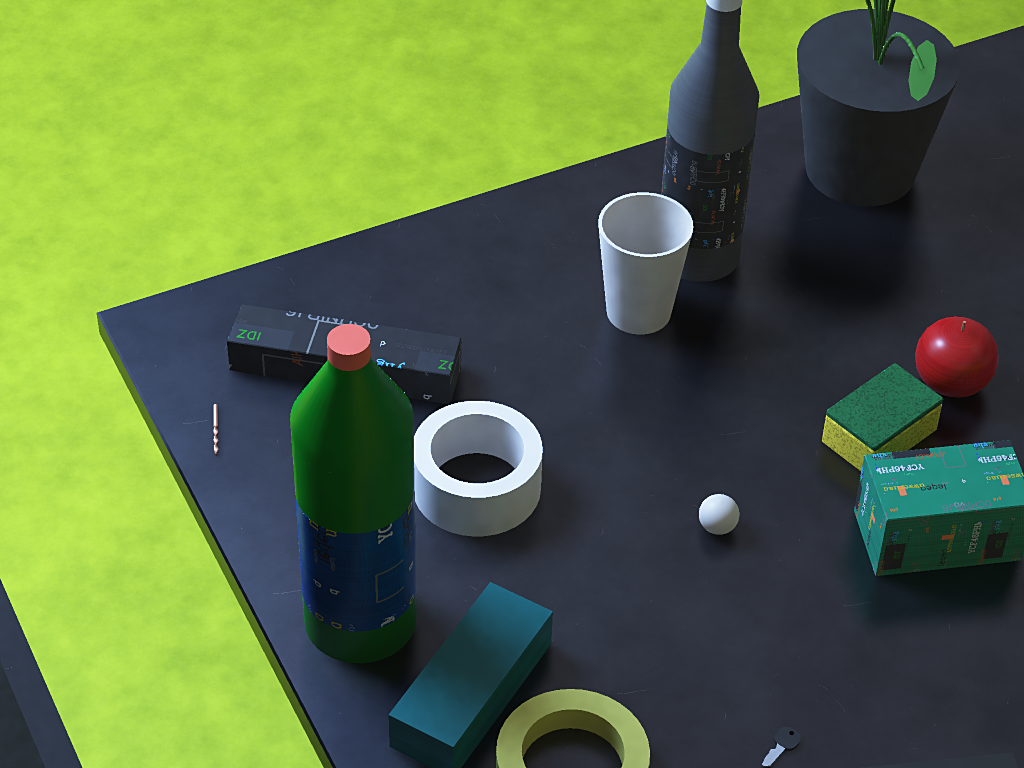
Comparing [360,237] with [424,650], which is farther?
[360,237]

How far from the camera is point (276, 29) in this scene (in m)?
3.894

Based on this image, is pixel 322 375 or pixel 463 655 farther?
pixel 463 655

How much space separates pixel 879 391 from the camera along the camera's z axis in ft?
6.638

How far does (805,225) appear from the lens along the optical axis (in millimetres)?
2221

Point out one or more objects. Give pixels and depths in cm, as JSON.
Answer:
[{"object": "box", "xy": [941, 507], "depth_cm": 189.5}]

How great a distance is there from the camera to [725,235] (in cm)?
213.3

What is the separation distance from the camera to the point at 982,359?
2032 mm

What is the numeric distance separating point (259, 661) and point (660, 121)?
1185mm

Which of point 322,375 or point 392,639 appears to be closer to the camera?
point 322,375

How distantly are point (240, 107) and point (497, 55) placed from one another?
422mm

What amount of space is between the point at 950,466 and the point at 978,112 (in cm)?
53.6

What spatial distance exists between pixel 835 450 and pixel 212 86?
1.986 metres

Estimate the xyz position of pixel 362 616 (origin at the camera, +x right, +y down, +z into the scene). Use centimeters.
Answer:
(-11.3, 17.5, 182.5)

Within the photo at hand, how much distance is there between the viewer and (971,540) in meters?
1.921

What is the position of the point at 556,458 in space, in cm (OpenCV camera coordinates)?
(3.7, 6.2, 201.7)

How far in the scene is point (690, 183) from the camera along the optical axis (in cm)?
208.8

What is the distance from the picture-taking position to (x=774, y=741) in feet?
5.982
